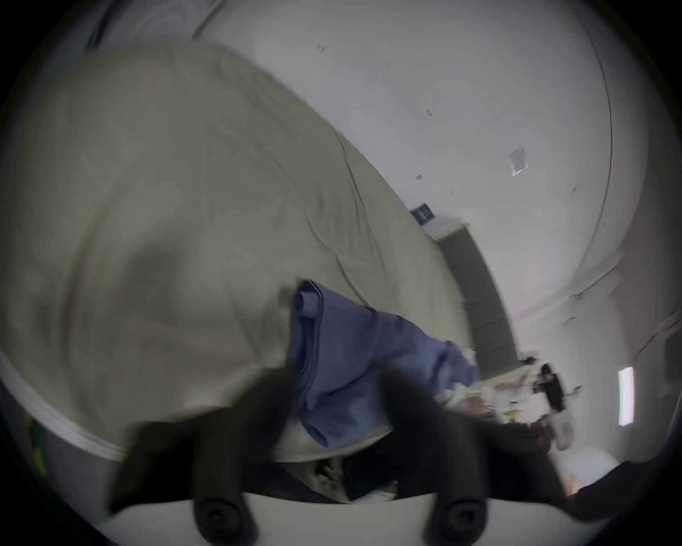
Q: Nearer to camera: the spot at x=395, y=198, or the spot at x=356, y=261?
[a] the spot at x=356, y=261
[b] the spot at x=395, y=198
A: a
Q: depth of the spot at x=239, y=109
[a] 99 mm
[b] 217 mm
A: b
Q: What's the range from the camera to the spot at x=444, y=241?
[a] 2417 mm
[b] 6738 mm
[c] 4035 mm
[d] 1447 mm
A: d
